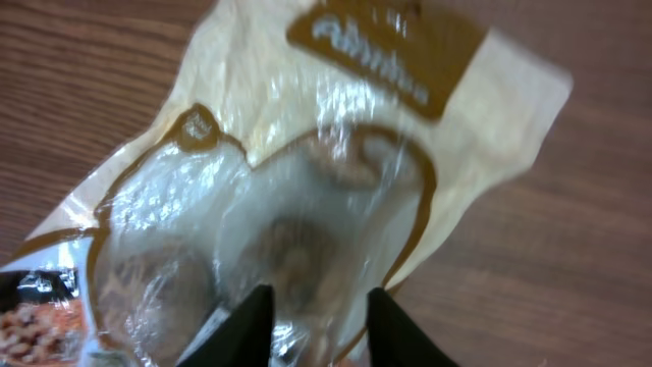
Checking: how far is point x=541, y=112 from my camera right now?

0.151 m

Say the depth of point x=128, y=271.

0.154 m

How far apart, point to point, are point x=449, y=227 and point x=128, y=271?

0.150 m

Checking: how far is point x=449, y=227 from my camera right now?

0.150 m

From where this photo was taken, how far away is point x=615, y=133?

0.149 m

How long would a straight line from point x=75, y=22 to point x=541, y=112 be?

0.230 m

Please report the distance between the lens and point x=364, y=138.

0.150 m

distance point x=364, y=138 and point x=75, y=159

0.140 m

